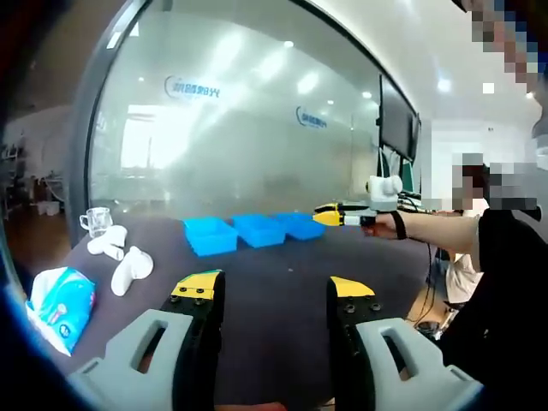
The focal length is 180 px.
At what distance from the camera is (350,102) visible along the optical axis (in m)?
1.11

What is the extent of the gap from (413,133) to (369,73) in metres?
0.76

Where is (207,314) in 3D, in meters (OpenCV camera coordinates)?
(-0.031, 0.051, 0.063)

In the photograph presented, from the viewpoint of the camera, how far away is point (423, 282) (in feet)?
0.97

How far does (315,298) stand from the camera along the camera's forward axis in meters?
0.29

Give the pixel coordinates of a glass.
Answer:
[97,221]

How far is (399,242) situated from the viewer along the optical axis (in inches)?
22.55

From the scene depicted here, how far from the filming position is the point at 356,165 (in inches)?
49.11

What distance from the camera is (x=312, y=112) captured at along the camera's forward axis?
3.045ft

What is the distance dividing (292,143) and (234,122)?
32.1 cm

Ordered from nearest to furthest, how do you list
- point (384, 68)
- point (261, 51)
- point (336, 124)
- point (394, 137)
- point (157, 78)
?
point (157, 78) < point (261, 51) < point (394, 137) < point (336, 124) < point (384, 68)

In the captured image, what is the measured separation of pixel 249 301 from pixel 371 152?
148.4cm

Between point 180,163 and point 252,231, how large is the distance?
396 mm

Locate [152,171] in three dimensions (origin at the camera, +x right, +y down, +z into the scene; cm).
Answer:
(-46.7, -10.1, 55.1)

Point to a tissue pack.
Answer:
(60, 304)

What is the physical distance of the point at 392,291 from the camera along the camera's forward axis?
285mm

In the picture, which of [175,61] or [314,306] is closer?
[314,306]

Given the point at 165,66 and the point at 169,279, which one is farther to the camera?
the point at 165,66

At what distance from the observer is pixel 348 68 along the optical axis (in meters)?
1.05
